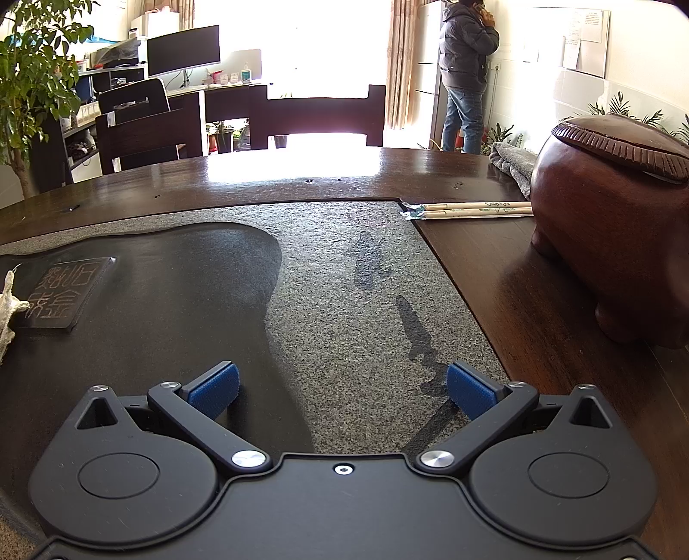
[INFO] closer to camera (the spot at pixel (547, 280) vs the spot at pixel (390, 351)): The spot at pixel (390, 351)
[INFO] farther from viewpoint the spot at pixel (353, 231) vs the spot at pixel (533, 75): The spot at pixel (533, 75)
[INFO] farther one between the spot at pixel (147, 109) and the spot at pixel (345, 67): The spot at pixel (345, 67)
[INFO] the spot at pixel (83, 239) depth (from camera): 27 centimeters
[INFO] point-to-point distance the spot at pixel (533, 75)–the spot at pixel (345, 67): 197 centimeters
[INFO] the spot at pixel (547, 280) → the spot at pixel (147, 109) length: 185 centimeters
